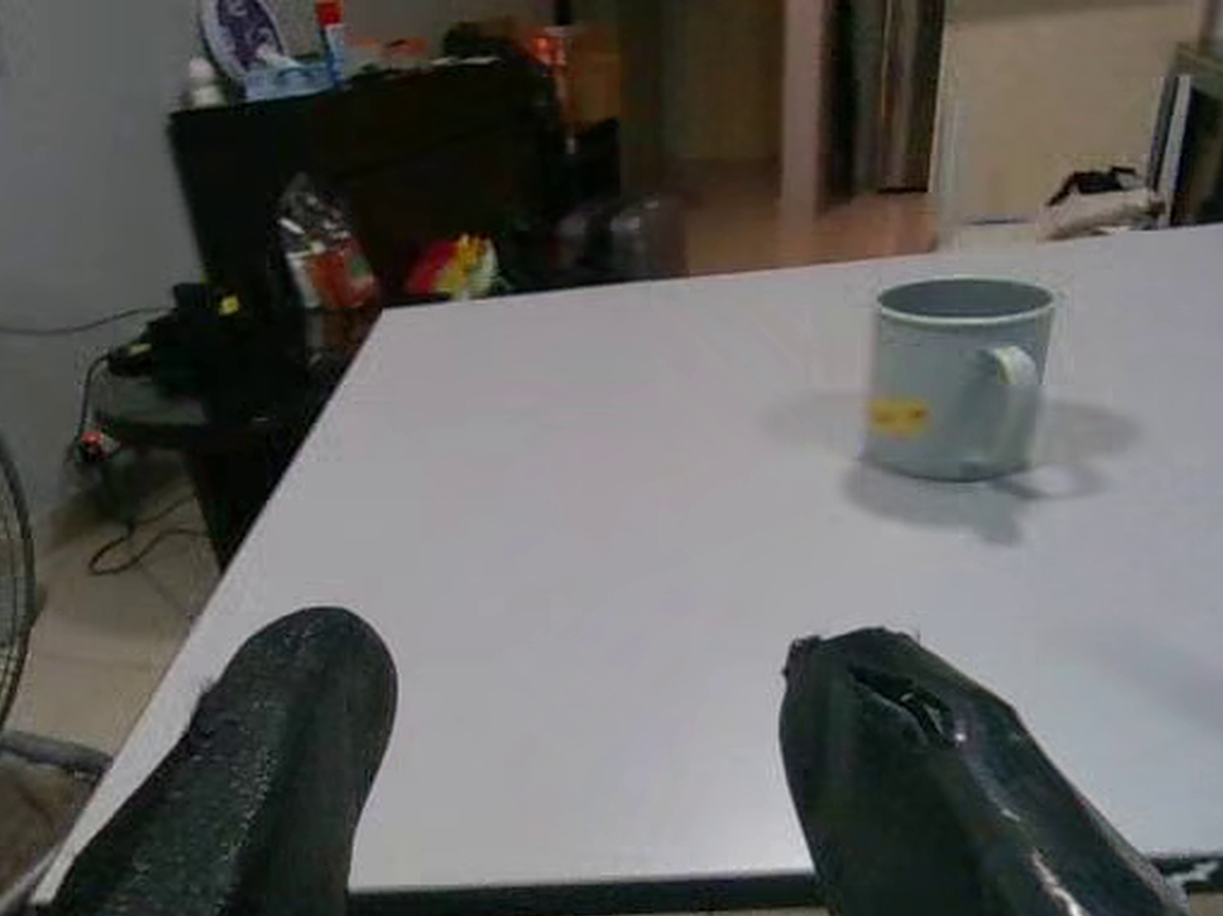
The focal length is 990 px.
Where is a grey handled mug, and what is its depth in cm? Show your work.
Location: (959, 359)
Edge pixels: (872, 371), (1040, 385)
Span in pixels = √((1040 - 872)² + (385 - 371)²) = 169 px
Real span ≈ 6.9 cm
Distance = focal length × real span / span in pixels = 990 × 6.9 / 169 = 40.4 cm
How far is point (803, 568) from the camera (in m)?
0.418
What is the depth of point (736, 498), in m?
0.476
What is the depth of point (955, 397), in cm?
41.9
